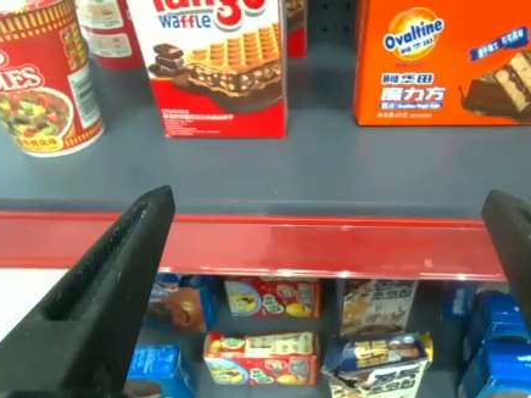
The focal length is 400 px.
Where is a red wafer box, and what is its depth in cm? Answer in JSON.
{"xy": [212, 40], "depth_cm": 25.6}
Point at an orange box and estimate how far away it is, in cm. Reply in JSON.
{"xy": [469, 62], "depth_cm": 28.5}
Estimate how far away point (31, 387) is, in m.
0.064
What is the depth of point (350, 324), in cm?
62.2
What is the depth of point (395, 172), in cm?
27.9
